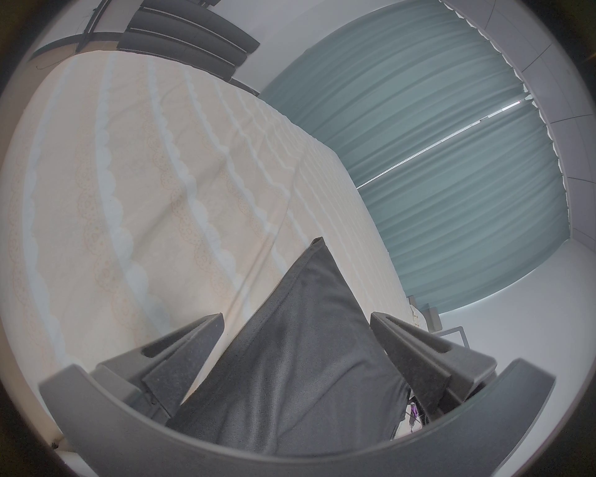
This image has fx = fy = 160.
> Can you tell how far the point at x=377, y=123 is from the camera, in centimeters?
about 121.6 cm
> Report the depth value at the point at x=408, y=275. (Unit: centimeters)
about 148.3 cm
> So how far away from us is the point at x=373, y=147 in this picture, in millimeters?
about 1306 mm
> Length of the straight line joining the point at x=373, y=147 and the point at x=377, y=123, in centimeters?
about 24.0 cm
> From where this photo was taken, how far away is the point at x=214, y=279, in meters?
about 0.133 m
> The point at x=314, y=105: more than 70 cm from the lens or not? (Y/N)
Y
